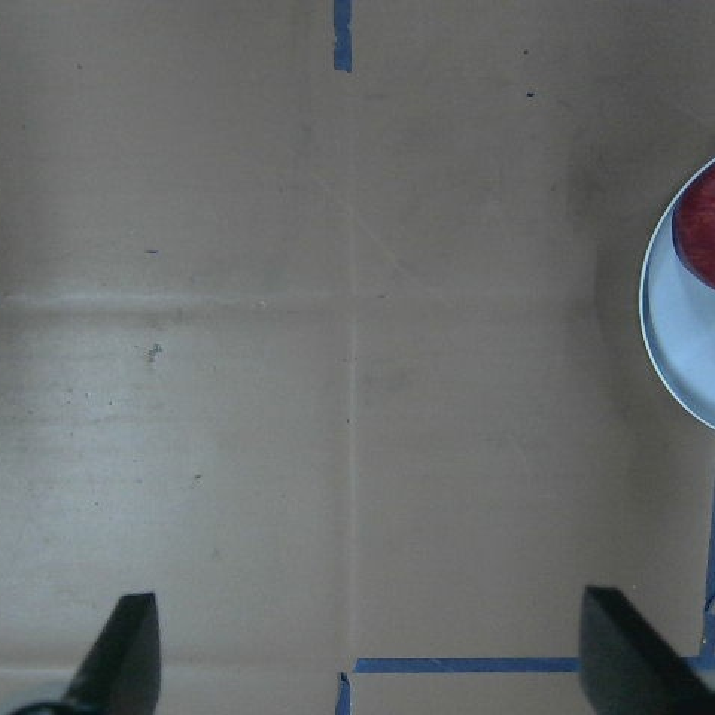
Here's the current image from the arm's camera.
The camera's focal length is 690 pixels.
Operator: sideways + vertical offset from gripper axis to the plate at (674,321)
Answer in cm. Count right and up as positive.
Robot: 19.8, 5.5
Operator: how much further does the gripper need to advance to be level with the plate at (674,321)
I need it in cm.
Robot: 25.6
